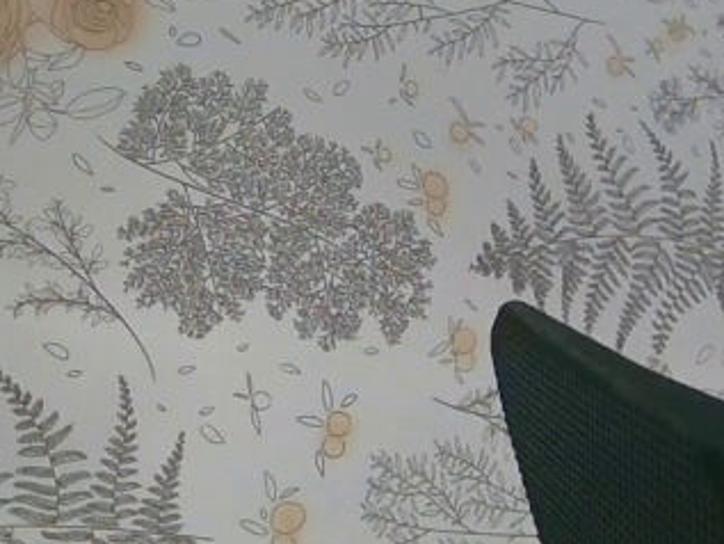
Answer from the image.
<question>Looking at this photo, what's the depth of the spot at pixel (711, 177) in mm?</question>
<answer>421 mm</answer>
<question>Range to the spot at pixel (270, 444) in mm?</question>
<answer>308 mm</answer>
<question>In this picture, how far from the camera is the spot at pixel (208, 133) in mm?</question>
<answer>298 mm</answer>
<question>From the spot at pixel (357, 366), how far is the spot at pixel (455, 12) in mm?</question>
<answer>142 mm</answer>
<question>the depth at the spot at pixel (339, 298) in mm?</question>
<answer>323 mm</answer>
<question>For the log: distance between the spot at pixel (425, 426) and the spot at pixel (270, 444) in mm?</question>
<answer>63 mm</answer>
